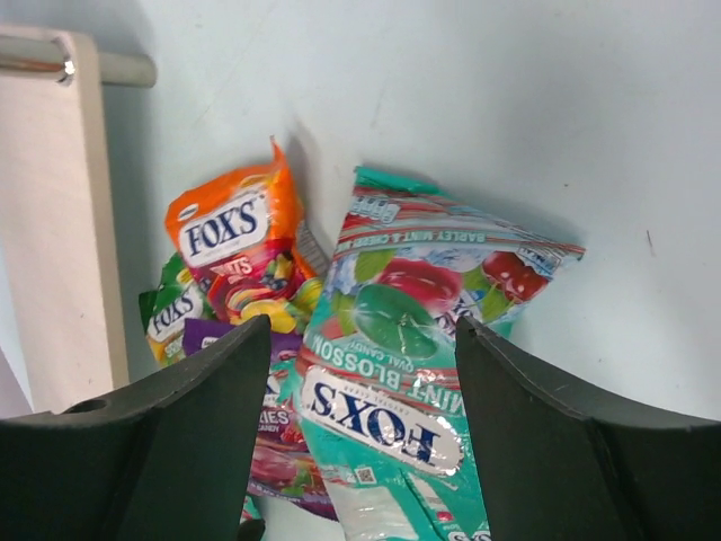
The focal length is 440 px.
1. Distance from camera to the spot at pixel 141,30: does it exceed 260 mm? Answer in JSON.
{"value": true}
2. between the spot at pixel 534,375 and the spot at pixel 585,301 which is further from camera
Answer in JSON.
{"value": "spot at pixel 585,301"}
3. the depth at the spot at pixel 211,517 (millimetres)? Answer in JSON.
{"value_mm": 91}
